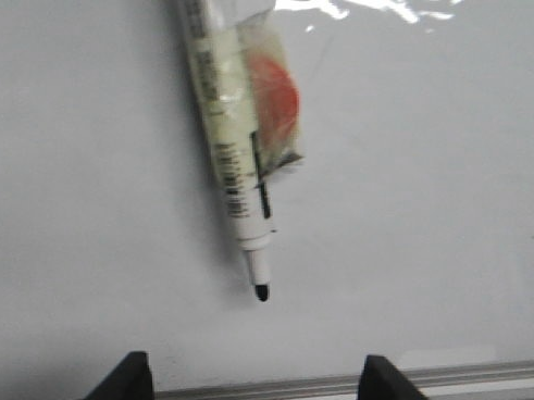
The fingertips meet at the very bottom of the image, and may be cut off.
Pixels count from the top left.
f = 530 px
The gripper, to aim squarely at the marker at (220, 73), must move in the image up.
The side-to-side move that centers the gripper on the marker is 0.9 centimetres to the left.
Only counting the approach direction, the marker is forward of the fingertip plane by 5.9 centimetres.
